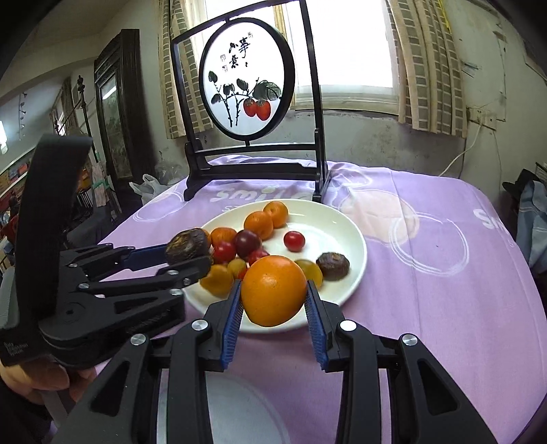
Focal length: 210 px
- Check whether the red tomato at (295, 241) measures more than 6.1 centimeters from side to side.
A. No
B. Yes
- A
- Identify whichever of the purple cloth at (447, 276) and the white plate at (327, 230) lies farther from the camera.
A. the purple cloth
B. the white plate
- B
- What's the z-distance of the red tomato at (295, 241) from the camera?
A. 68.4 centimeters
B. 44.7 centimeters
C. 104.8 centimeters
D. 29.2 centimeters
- D
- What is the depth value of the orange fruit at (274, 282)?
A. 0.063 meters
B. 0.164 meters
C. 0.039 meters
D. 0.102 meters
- D
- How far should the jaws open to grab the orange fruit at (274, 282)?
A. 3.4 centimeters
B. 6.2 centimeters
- A
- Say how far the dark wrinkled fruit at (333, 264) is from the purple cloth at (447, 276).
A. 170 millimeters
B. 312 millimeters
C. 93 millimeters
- A
